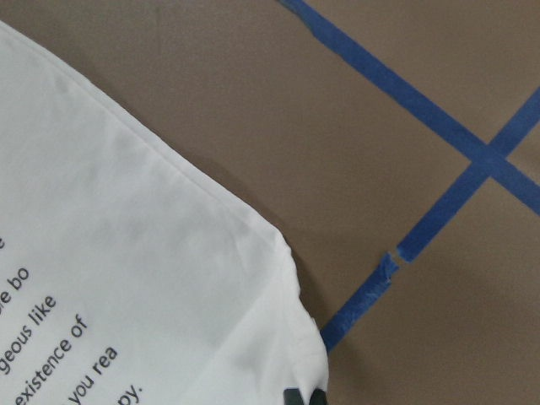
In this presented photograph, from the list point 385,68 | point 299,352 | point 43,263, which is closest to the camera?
point 299,352

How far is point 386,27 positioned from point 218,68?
0.084 m

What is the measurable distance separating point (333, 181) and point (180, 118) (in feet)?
0.281

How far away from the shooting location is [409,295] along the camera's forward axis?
0.185 metres

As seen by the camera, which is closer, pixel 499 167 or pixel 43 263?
pixel 499 167

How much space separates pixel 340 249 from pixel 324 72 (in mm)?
86

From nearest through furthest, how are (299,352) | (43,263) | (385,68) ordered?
(299,352)
(385,68)
(43,263)

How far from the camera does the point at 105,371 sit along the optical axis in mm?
209

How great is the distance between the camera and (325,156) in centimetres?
19.1

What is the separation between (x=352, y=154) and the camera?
189mm

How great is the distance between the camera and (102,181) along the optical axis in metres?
0.208

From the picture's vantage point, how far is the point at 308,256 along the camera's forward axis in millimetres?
193

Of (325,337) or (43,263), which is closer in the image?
(325,337)

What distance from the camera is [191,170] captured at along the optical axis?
0.656 ft

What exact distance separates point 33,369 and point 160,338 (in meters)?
0.079

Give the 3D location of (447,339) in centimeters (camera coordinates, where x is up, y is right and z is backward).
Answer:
(-6.5, 8.3, -18.3)

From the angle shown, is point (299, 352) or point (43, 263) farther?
point (43, 263)

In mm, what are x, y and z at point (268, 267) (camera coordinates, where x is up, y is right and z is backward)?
(-33, -1, -194)

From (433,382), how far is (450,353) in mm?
16

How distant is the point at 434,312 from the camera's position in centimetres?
18.3

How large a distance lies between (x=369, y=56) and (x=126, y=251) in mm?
157

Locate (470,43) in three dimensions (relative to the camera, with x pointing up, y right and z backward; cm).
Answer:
(7.3, 9.2, -17.9)

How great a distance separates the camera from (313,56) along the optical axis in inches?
7.51
